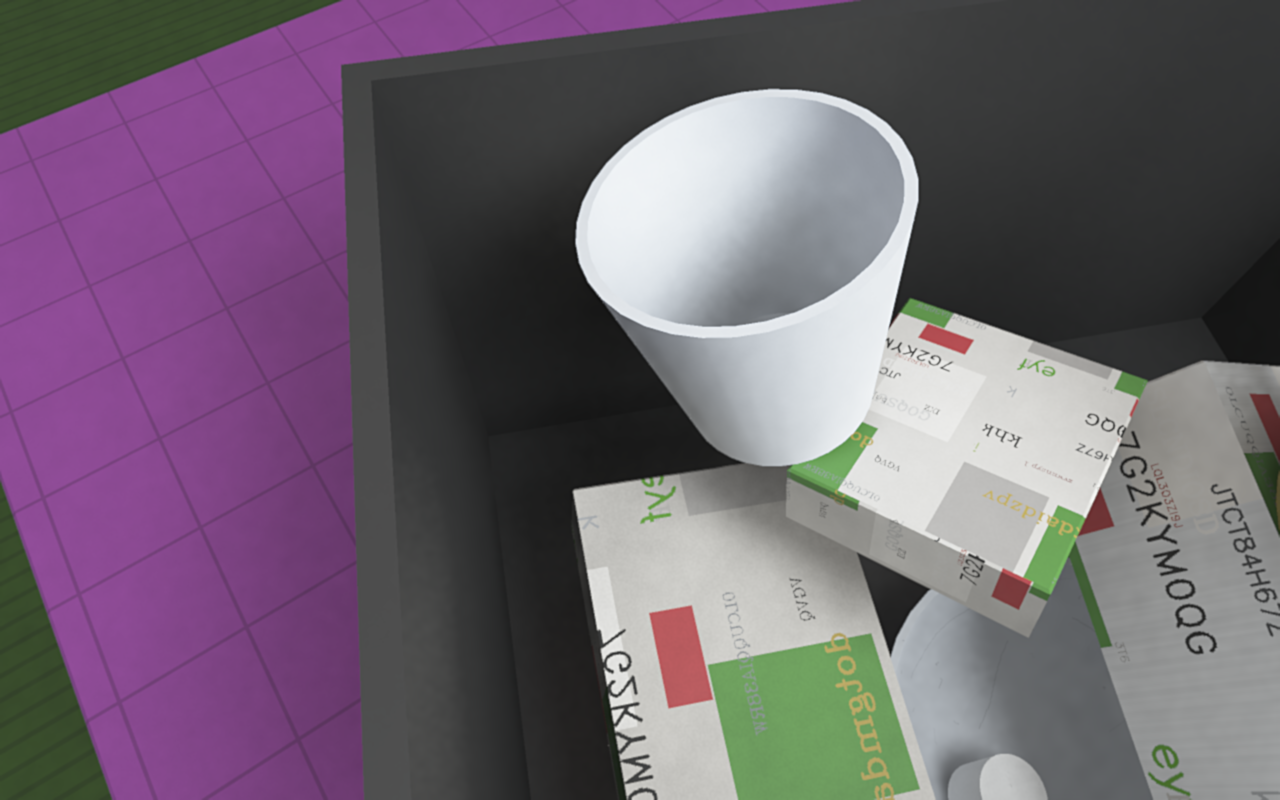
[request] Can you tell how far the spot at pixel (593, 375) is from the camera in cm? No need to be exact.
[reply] roughly 40 cm
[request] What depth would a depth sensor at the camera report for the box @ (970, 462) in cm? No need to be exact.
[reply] roughly 25 cm
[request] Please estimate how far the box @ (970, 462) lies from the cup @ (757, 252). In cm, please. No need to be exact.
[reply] roughly 9 cm
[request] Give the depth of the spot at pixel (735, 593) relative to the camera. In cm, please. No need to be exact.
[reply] roughly 31 cm
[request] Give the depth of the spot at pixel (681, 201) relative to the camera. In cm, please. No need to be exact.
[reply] roughly 25 cm
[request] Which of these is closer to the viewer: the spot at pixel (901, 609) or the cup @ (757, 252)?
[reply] the cup @ (757, 252)
